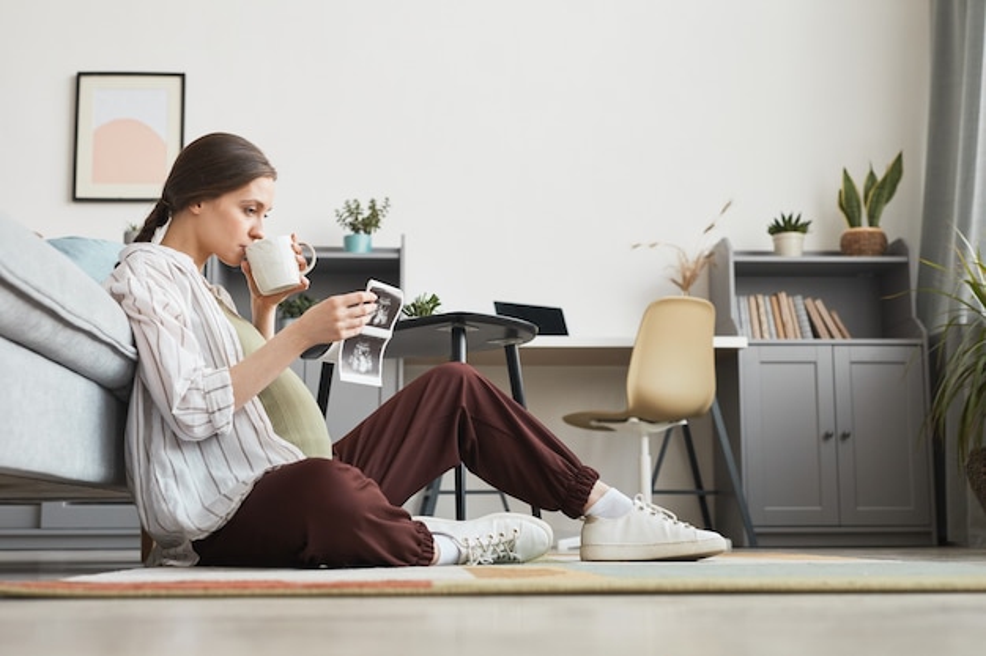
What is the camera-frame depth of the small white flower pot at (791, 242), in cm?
471.5
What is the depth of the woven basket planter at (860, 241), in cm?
472.3
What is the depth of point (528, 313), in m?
4.410
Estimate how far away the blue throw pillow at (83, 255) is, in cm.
259.6
